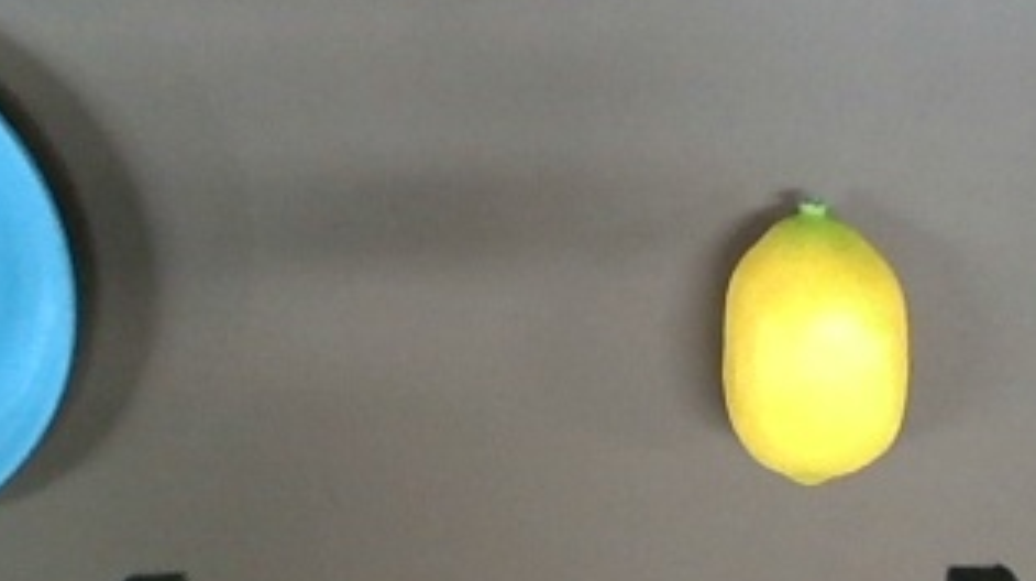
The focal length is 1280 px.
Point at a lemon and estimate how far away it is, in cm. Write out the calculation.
Location: (813, 344)
Endpoints: (814, 203), (814, 483)
Span in pixels = 483 - 203 = 280 px
Physical span ≈ 8.9 cm
Distance = focal length * physical span / span in pixels = 1280 * 8.9 / 280 = 40.7 cm
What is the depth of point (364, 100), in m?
0.436
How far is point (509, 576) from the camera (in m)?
0.474
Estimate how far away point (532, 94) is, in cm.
43.4
